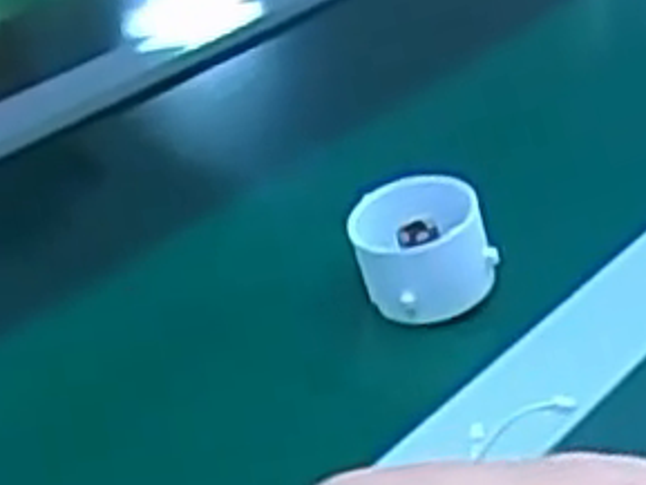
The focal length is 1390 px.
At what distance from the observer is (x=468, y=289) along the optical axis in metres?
0.546

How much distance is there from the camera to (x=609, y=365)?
51.4 centimetres

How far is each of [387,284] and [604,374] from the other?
85mm

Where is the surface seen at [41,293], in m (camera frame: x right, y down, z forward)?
(-0.146, 0.027, 0.716)

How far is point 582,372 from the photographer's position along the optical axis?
0.510 m

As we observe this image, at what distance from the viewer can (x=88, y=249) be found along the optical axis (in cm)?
73.3

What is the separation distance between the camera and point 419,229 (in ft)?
1.814

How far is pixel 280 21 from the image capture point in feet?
2.898

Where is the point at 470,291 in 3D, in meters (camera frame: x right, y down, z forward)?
(0.056, 0.019, 0.546)

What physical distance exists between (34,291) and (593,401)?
326 mm

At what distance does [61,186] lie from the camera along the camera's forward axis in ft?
2.379

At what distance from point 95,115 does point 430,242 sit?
27.4 centimetres

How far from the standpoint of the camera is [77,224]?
2.392 feet

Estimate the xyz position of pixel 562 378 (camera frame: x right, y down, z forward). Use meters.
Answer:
(0.083, 0.048, 0.506)

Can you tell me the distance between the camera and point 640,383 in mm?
507
